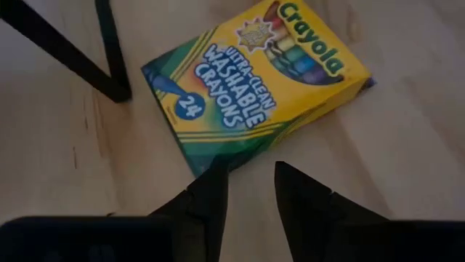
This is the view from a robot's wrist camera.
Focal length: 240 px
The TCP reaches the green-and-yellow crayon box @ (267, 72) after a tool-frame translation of 0.3 inches to the right, 1.7 inches up and 1.2 inches forward.
